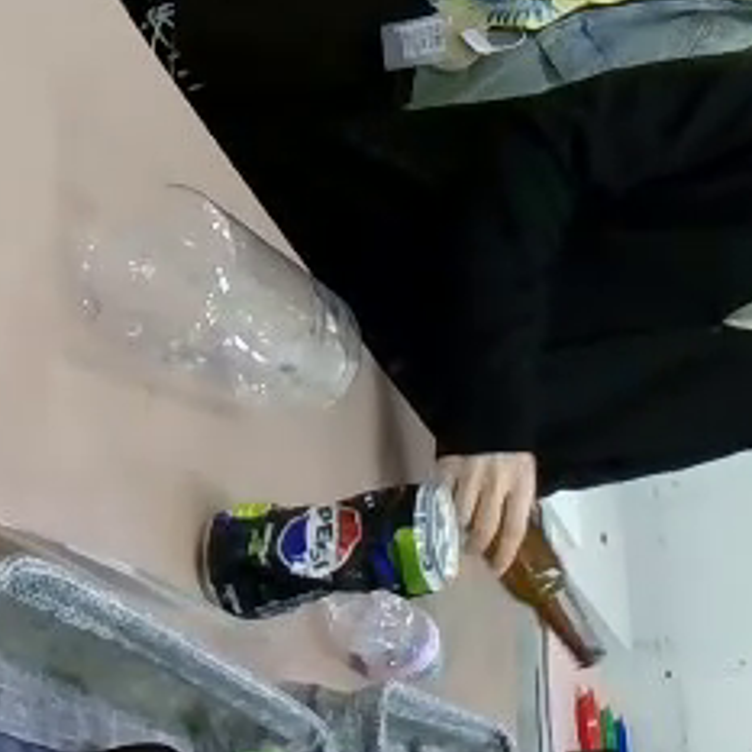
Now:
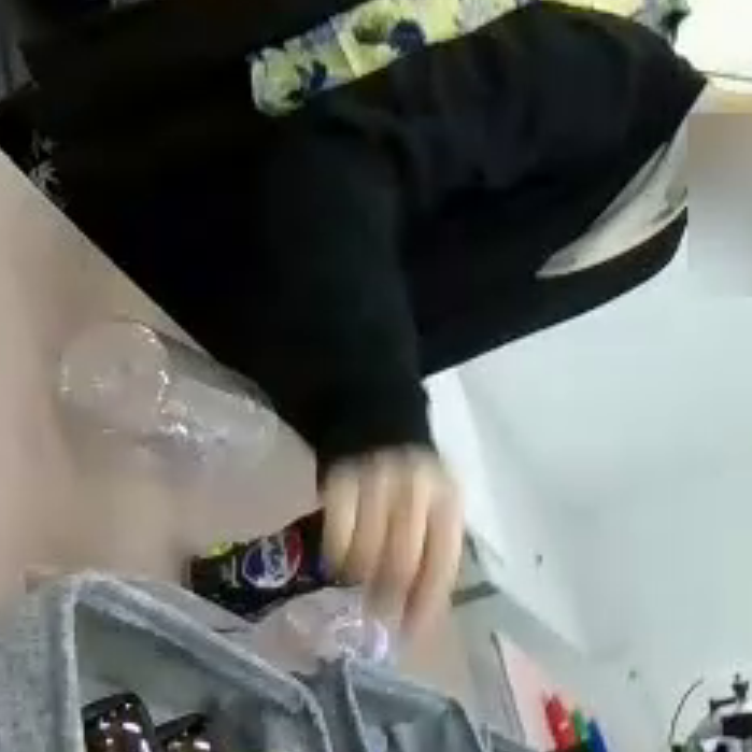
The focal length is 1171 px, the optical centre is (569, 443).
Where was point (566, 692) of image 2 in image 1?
[600, 688]
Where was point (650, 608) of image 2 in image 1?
[702, 608]
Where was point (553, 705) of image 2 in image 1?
[585, 700]
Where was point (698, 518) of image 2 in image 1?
out of view
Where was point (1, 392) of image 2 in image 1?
out of view
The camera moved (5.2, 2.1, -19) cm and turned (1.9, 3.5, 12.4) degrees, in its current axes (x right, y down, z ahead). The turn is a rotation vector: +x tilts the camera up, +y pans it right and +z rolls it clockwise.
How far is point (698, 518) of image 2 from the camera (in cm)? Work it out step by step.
Match in image 1: out of view, so can't triangulate
Estimated depth: about 423.3 cm
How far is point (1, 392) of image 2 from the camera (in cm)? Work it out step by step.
Match in image 1: out of view, so can't triangulate
Estimated depth: about 60.7 cm
